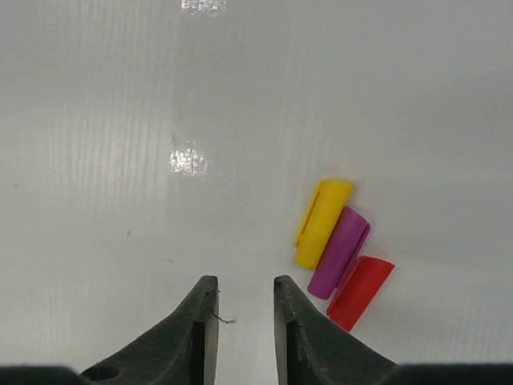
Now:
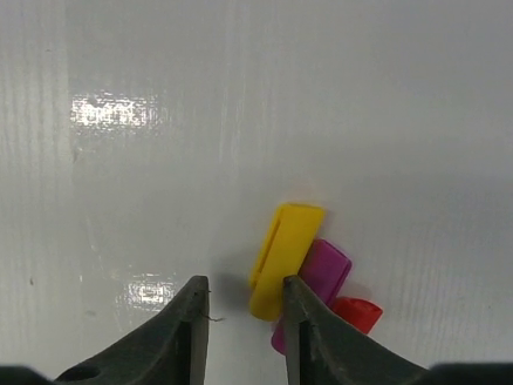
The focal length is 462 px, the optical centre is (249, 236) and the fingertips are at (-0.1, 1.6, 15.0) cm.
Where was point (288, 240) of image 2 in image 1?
[325, 208]
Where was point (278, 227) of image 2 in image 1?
[317, 197]
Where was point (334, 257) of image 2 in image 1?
[357, 222]
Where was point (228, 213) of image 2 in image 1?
[280, 185]
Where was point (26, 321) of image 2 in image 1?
[120, 264]
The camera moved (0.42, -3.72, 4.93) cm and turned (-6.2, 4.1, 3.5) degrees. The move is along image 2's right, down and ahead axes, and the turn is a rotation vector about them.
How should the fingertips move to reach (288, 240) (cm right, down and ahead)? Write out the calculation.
In image 1: (325, 208)
Lens distortion: small
Corrected for the turn = (325, 208) rotated by (6.2, -4.1, -3.5) degrees = (289, 154)
Shift in y = 154 - 240 = -86 px
Pixels from centre = 154 - 236 = -82 px
Depth = (focal length * move down - pixels from centre * move ahead) / shift = (462 * (-3.72) - (-82) * 4.93) / (-86) = (-1718.64 - (-404.26)) / (-86) = -1314.38 / (-86) = 15.3 cm
Right of the camera = (x - centre x) * depth / focal length = (288 - 249) * 15.3 / 462 = 1.3 cm
Down from the camera = (y - centre y) * depth / focal length = (240 - 236) * 15.3 / 462 = 0.1 cm
Offset = (right, down, depth) - fingertips = (1.3, 0.1, 15.3) - (-0.1, 1.6, 15.0) = (1.4, -1.5, 0.3) cm
Is that point where the fingertips would close? maybe
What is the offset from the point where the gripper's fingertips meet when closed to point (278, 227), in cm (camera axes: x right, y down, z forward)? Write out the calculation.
In image 1: (317, 197)
Lens distortion: small
Corrected for the turn = (317, 197) rotated by (6.2, -4.1, -3.5) degrees = (280, 143)
Shift in y = 143 - 227 = -84 px
Pixels from centre = 143 - 236 = -93 px
Depth = (focal length * move down - pixels from centre * move ahead) / shift = (462 * (-3.72) - (-93) * 4.93) / (-84) = (-1718.64 - (-458.49)) / (-84) = -1260.15 / (-84) = 15.0 cm
Right of the camera = (x - centre x) * depth / focal length = (278 - 249) * 15.0 / 462 = 0.9 cm
Down from the camera = (y - centre y) * depth / focal length = (227 - 236) * 15.0 / 462 = -0.3 cm
Offset = (right, down, depth) - fingertips = (0.9, -0.3, 15.0) - (-0.1, 1.6, 15.0) = (1.0, -1.9, 0.0) cm
Is that point where the fingertips would close? maybe
